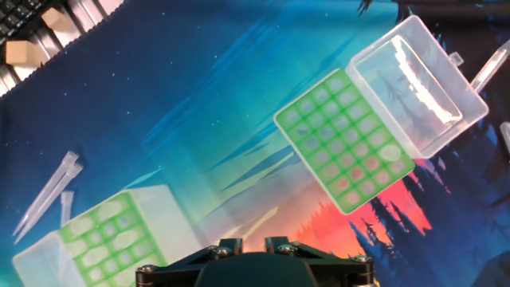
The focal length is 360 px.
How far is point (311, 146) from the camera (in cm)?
36.2
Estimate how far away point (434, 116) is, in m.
0.482
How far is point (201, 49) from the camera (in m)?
0.506
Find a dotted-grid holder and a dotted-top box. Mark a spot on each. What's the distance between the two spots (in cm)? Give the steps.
Dotted-grid holder: at (107, 237), depth: about 37.2 cm
Dotted-top box: at (339, 135), depth: about 35.9 cm
Offset in the image plane: about 25.8 cm
Depth offset = 37.2 - 35.9 = 1.3 cm
Total distance = sqrt(offset in the image plane^2 + depth offset^2) = sqrt(25.8^2 + 1.3^2) = 25.8 cm
